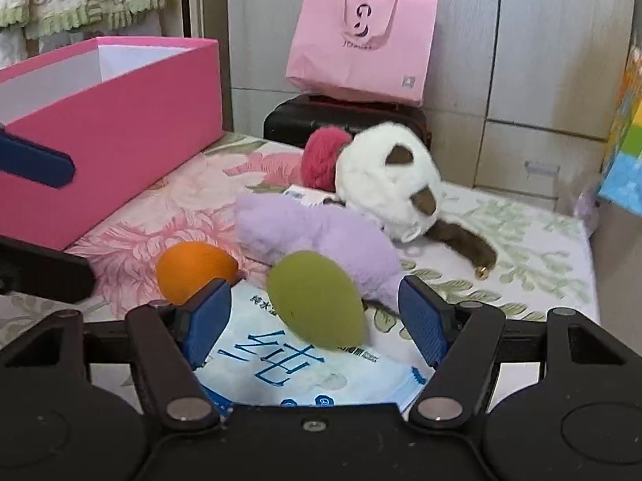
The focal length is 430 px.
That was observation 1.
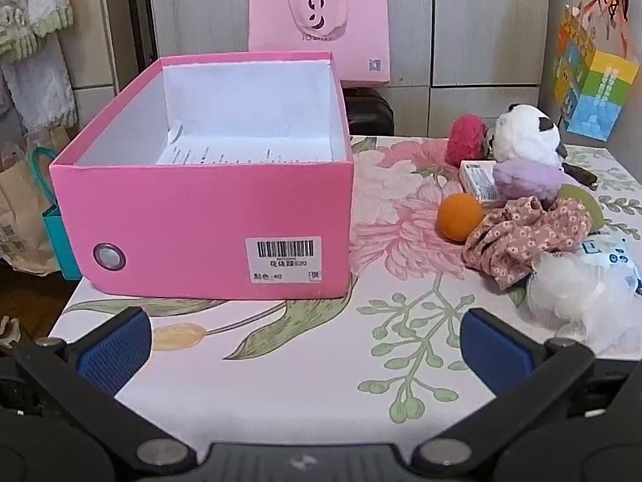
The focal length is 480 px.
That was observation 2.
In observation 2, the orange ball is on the right.
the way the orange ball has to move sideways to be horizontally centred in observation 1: right.
